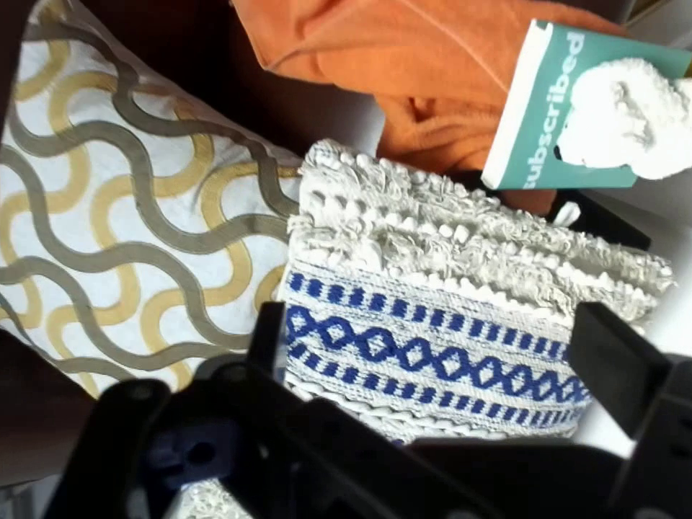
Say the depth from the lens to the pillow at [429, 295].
51.6 cm.
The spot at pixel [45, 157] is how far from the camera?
53.5 cm.
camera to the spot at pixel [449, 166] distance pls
56.0 cm.
